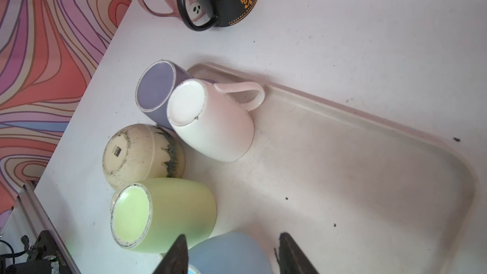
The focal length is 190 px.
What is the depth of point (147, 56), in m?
0.450
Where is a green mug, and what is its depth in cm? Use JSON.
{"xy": [161, 208], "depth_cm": 19.1}
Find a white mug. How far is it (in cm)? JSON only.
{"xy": [209, 119], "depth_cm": 19.5}
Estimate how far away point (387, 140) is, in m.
0.200
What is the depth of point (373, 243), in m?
0.182
